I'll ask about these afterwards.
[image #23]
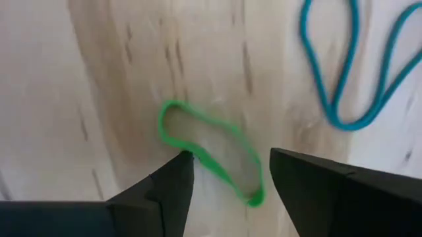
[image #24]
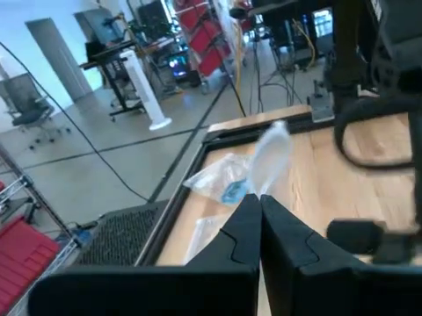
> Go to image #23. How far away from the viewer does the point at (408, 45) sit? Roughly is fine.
11 centimeters
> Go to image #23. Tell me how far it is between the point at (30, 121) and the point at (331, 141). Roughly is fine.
15 centimeters
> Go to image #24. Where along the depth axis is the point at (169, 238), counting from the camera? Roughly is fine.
52 centimeters
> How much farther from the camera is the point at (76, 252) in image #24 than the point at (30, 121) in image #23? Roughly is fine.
116 centimeters
